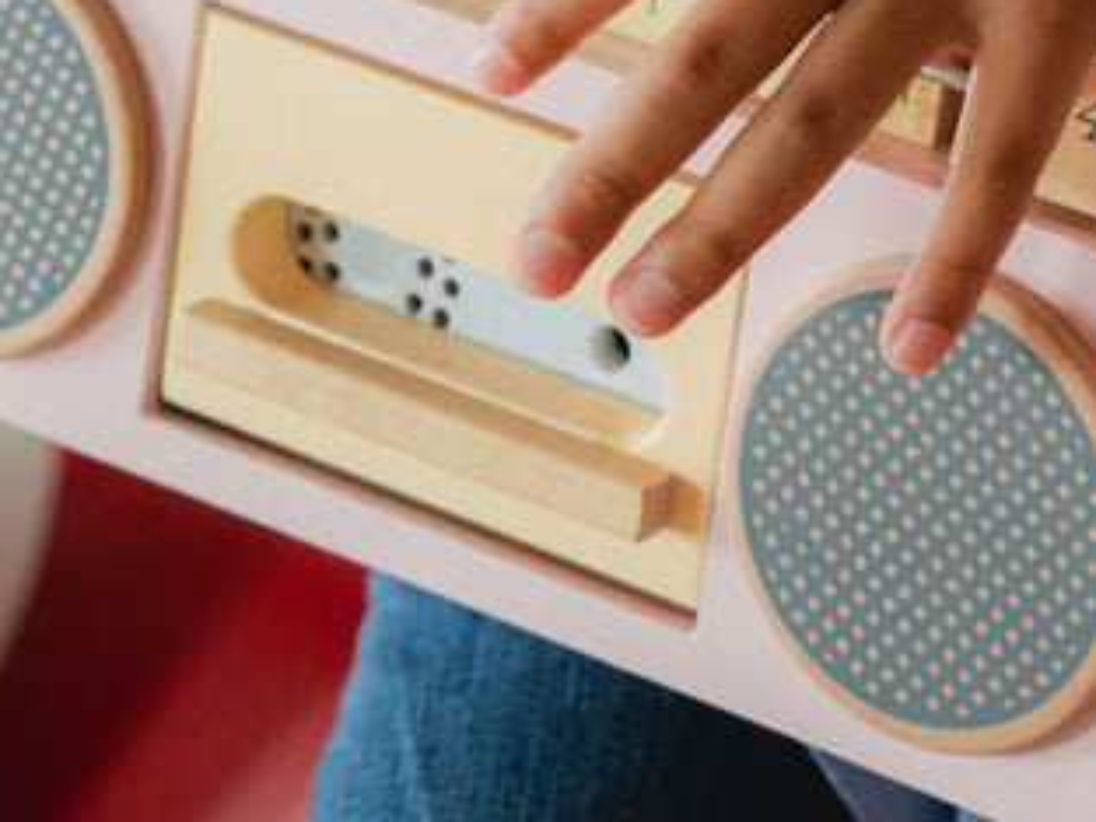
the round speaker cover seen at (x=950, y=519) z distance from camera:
748 mm
